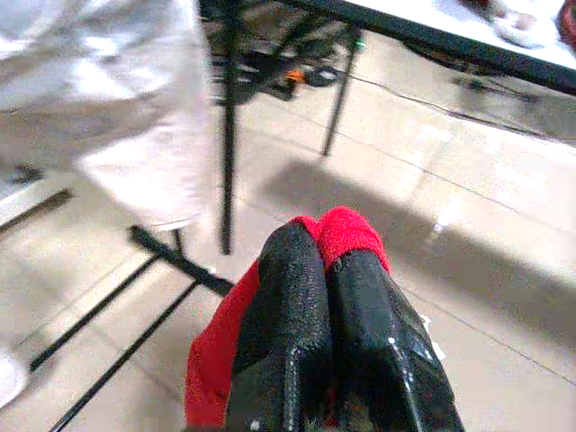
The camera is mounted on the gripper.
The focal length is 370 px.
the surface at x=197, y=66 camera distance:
444mm
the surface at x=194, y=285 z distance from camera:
922mm
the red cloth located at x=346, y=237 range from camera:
80mm
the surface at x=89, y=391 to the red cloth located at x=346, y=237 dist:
878mm
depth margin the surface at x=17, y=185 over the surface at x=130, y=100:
525mm
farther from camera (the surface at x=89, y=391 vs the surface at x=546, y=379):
the surface at x=546, y=379
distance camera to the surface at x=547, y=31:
384mm
